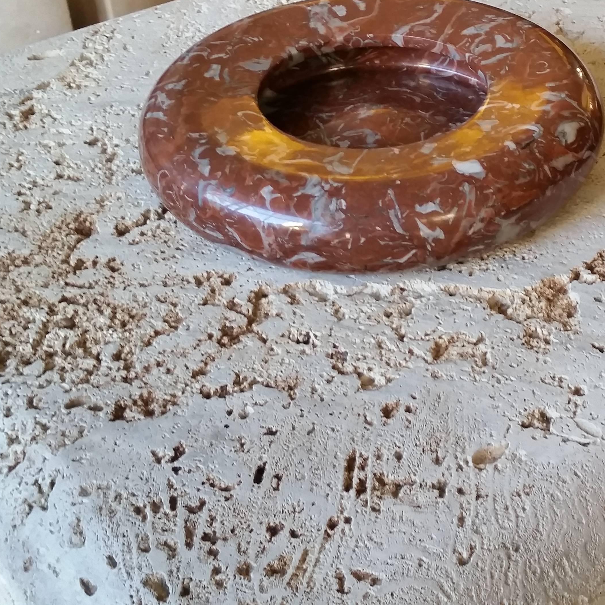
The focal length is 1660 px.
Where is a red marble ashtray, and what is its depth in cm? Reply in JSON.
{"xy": [372, 131], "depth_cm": 105.9}
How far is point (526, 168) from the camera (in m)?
0.990
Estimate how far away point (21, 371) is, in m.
0.919
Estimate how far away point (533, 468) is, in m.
0.880
